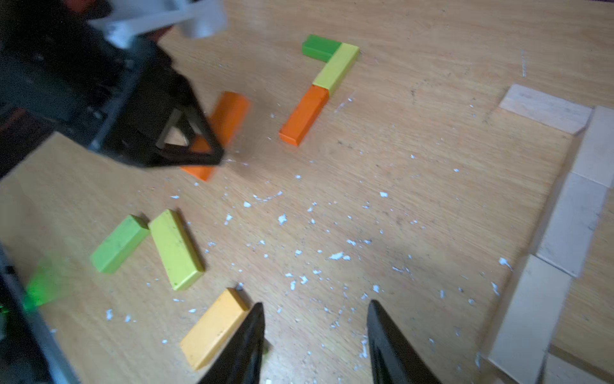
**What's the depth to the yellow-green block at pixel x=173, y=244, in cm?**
Approximately 24.0 cm.

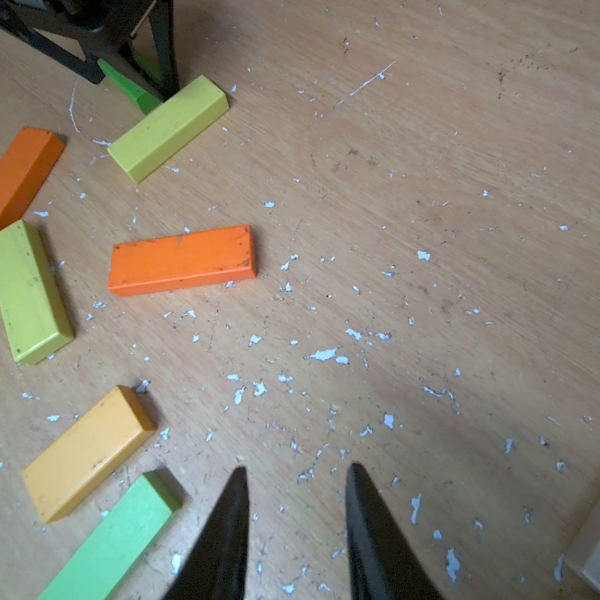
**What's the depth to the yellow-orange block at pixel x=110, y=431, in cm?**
Approximately 18.0 cm.

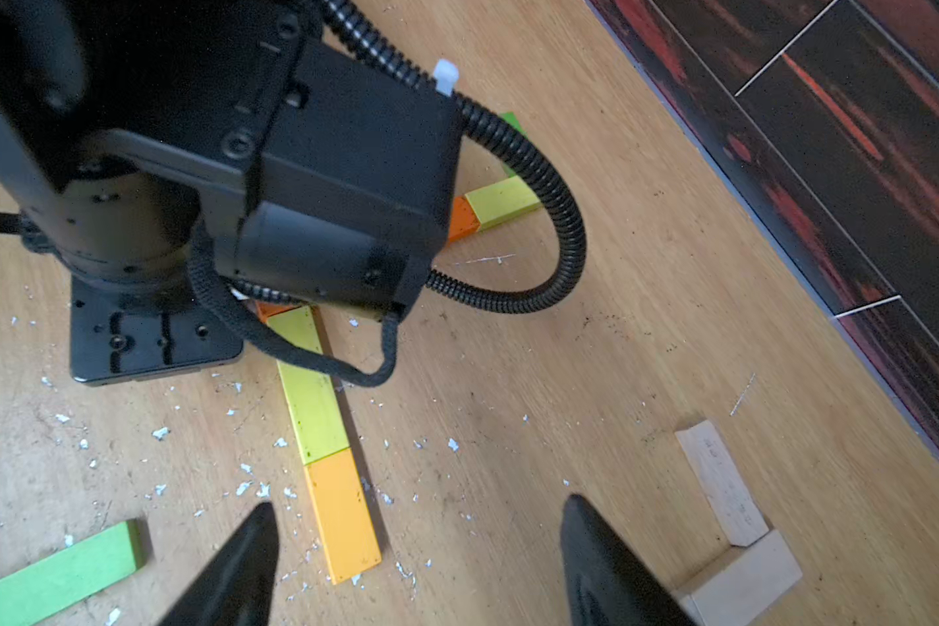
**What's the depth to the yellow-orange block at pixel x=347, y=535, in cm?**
Approximately 25.1 cm.

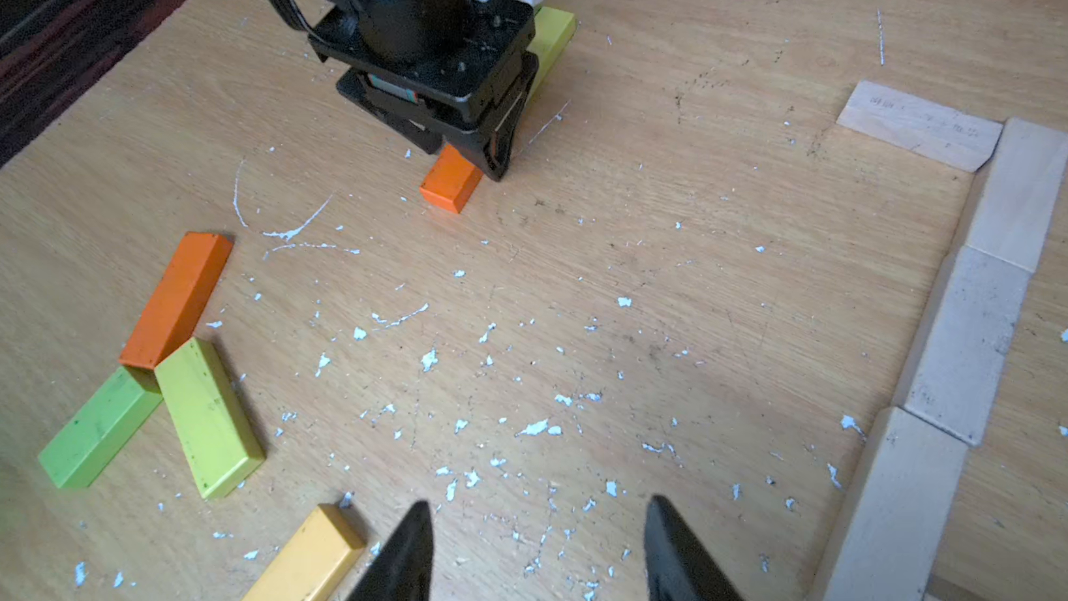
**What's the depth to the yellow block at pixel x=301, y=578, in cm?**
Approximately 20.4 cm.

